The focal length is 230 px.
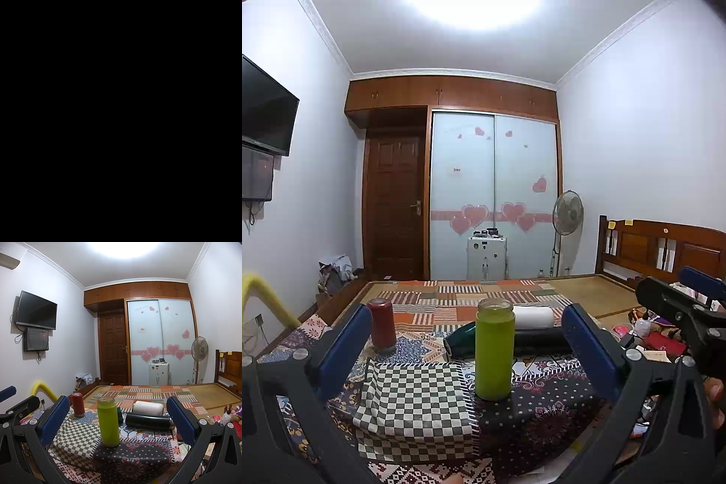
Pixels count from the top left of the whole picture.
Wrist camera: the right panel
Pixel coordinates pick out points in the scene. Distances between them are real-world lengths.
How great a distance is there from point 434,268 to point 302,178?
161.1 cm

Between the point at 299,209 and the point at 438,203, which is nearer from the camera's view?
the point at 299,209

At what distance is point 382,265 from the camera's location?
2.894 meters

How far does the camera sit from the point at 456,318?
1.043 m

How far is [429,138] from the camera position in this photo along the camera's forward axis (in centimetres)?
220.9

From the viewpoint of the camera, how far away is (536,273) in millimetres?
2626

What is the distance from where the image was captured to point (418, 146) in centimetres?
278.2

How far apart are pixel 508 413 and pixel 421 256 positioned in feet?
9.203

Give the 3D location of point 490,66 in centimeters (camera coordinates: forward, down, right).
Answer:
(204.8, -198.3, 11.7)

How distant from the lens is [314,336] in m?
0.588

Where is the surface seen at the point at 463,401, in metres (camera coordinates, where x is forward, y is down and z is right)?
(0.323, 0.273, -0.030)

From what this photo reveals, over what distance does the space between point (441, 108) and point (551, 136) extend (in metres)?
1.317

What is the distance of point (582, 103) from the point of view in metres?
1.923

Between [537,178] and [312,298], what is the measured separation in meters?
2.600

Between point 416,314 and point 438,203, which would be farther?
point 438,203

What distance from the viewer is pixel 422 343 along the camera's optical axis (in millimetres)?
516

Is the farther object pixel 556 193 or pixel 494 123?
pixel 556 193
